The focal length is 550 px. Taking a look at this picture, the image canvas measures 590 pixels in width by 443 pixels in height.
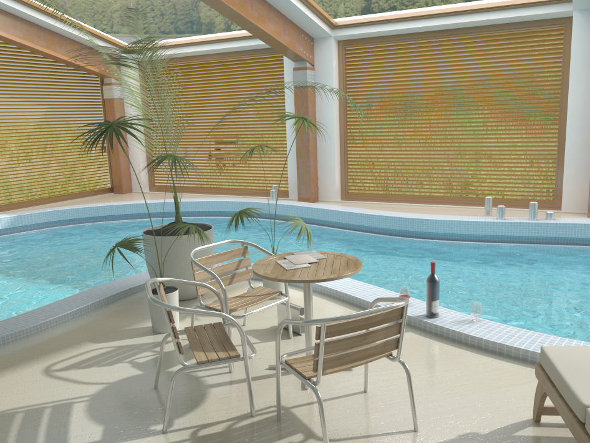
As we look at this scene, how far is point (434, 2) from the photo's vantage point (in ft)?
54.7

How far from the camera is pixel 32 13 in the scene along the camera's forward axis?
1044 cm

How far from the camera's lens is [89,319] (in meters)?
4.77

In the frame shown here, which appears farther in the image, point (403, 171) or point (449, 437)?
point (403, 171)

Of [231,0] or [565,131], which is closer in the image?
[231,0]

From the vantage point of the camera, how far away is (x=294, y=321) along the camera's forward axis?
271 centimetres

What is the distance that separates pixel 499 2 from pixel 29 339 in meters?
7.99

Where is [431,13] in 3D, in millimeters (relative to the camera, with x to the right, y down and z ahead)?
(2238, -3414, 9086)

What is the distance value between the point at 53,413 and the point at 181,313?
1.68m

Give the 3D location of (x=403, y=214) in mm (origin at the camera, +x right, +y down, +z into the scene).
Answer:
(1709, -113, 8708)

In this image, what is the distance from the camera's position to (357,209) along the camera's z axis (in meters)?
9.32

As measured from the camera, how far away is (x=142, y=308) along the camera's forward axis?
16.4 feet

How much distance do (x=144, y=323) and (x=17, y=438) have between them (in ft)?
5.51

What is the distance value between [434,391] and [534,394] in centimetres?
57

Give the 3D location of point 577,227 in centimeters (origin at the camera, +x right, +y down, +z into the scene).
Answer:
(391, 8, 757)

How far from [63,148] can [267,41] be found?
10.4 meters

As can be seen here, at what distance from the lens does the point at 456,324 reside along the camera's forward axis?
412 centimetres

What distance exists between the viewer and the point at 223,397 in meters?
3.33

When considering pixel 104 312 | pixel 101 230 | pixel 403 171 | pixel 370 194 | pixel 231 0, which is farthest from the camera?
pixel 403 171

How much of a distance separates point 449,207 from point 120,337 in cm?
675

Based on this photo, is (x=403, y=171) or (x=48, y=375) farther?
(x=403, y=171)

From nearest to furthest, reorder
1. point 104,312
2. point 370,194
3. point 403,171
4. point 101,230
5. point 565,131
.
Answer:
point 104,312, point 565,131, point 101,230, point 370,194, point 403,171

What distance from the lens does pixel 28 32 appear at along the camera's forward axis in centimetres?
1073
